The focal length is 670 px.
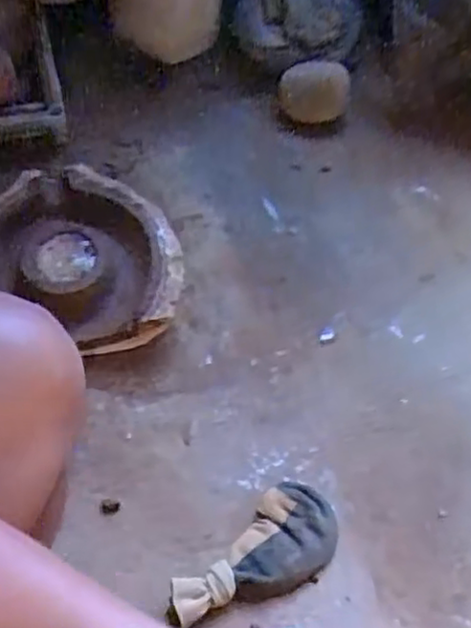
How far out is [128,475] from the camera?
0.814 metres

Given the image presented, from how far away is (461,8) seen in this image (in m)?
1.092

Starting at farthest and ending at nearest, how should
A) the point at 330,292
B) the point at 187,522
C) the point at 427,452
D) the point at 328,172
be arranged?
the point at 328,172 > the point at 330,292 > the point at 427,452 > the point at 187,522

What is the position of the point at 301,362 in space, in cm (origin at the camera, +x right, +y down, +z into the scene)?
(8.7, 6.7, 92.0)

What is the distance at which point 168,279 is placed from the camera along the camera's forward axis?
0.868 m

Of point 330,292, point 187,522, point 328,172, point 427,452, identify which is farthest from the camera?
point 328,172

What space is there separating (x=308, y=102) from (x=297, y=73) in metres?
0.047

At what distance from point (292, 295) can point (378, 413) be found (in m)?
0.205

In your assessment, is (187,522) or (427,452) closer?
(187,522)

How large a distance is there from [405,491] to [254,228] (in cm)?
44.4

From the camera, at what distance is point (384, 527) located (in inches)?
31.67

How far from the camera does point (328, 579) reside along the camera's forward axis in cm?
76.2

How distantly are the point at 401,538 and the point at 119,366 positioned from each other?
16.37 inches

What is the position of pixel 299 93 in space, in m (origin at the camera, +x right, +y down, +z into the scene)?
(0.095, -0.339, 1.141)

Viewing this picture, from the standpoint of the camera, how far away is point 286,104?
1.136m

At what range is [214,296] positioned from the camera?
975mm

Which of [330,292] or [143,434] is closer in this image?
[143,434]

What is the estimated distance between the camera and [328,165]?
1101 millimetres

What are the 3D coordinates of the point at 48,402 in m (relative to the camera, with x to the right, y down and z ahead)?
(-0.110, 0.051, 0.382)

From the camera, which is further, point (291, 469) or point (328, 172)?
point (328, 172)

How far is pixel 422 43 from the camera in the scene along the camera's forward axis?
113.3 centimetres

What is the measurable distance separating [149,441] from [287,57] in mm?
640

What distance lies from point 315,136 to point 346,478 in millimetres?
565
